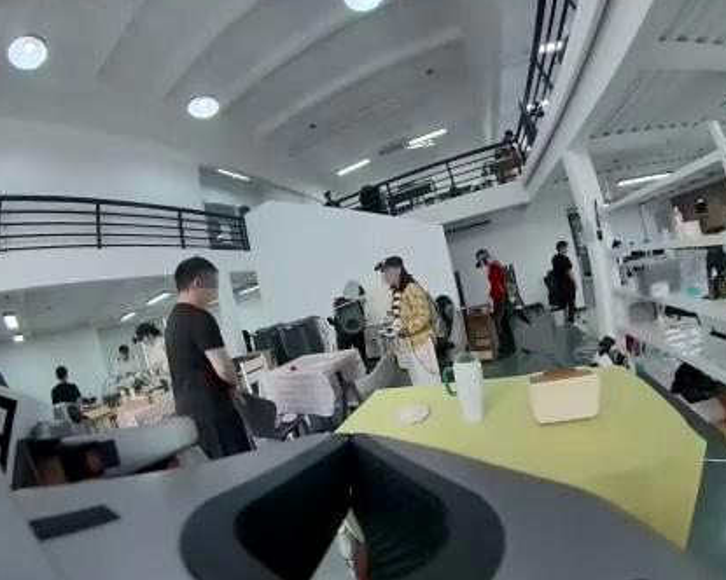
<question>Depth to the spot at [286, 205], please. I need it in feet. A rough figure will do.</question>
<answer>17</answer>
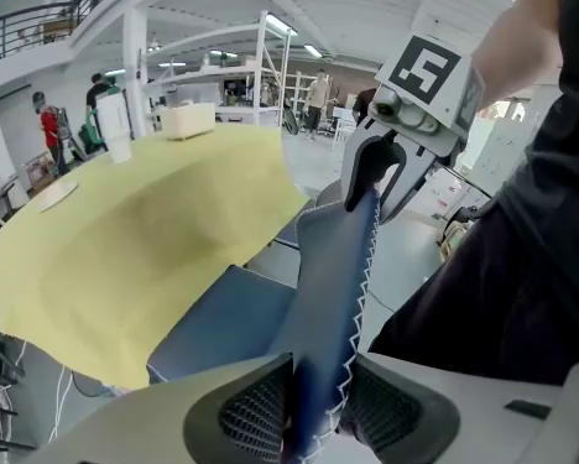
<question>Depth to the spot at [301, 180], please. I need it in feet. A rough figure will do.</question>
<answer>10</answer>
